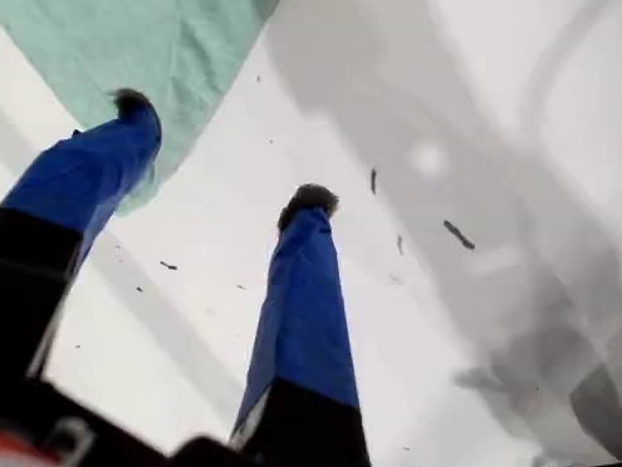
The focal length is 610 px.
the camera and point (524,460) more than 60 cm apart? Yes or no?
No
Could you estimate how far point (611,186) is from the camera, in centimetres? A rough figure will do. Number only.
20
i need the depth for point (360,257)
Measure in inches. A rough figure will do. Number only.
10
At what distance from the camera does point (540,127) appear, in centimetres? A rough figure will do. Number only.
20
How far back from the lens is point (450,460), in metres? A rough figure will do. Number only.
0.28
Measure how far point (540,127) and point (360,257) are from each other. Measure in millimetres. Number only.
85
